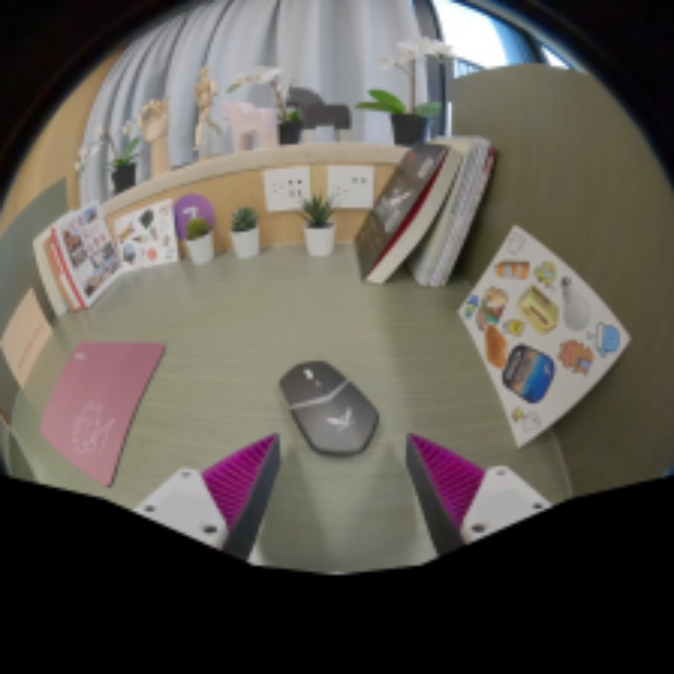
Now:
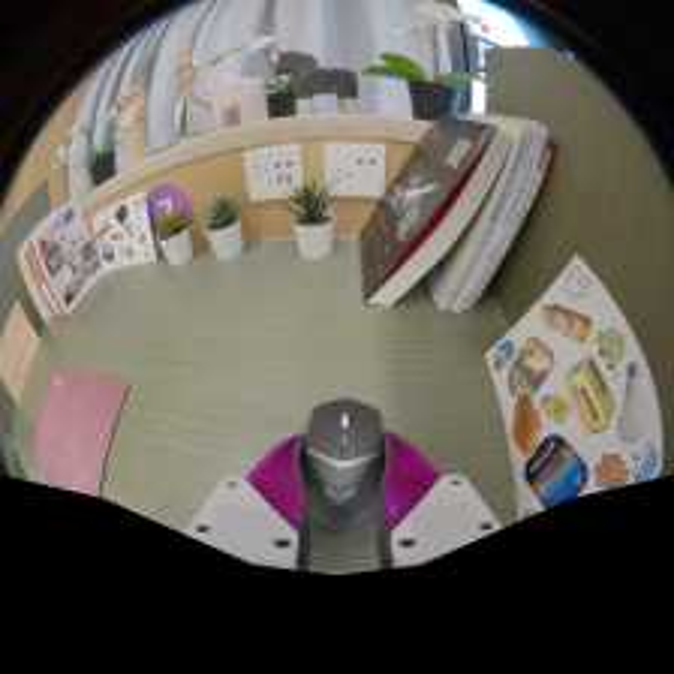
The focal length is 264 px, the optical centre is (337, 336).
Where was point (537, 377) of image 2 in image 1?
[497, 312]
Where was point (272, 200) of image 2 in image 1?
[285, 210]
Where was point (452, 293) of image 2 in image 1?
[429, 270]
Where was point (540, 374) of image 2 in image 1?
[498, 309]
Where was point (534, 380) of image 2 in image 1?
[495, 315]
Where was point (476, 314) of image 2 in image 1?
[450, 287]
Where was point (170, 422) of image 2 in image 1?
[211, 364]
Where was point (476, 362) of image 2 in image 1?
[451, 316]
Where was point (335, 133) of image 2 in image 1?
[335, 158]
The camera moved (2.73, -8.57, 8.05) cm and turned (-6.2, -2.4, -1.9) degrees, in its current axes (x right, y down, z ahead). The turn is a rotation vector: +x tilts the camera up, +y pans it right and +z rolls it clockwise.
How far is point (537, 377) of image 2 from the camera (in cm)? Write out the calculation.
In image 1: (497, 312)
Lens distortion: too large to triangulate
Estimated depth ≈ 17.7 cm
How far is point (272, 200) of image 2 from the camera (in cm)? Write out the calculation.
In image 1: (285, 210)
Lens distortion: too large to triangulate
Estimated depth ≈ 37.0 cm
